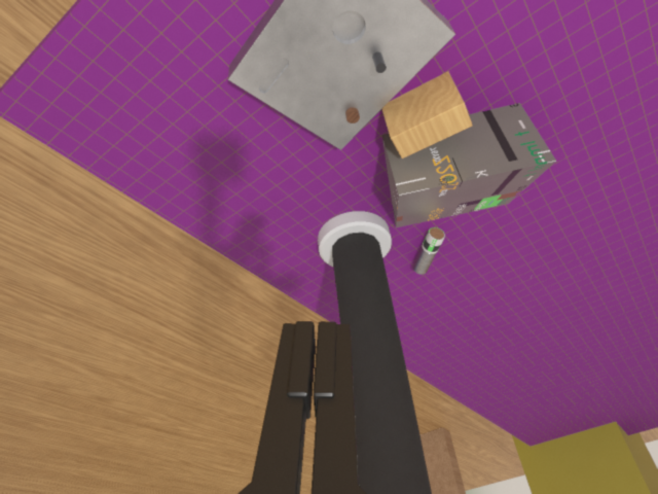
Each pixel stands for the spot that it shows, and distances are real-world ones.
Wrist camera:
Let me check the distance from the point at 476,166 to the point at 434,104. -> 6.7 centimetres
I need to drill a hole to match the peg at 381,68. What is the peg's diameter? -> 0.9 centimetres
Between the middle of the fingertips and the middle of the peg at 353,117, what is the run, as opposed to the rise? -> 14.0 centimetres
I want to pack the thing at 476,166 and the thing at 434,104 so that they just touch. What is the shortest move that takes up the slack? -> 0.8 centimetres
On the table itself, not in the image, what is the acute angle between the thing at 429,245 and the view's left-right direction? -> 81°
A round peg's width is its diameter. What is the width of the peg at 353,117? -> 1.2 centimetres
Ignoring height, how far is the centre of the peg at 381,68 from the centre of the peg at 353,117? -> 5.6 centimetres
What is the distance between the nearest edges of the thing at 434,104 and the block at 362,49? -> 1.1 centimetres
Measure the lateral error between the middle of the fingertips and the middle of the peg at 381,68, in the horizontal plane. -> 10.6 centimetres
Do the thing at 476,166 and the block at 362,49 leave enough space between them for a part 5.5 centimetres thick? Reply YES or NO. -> NO
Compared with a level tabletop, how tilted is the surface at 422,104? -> 90°
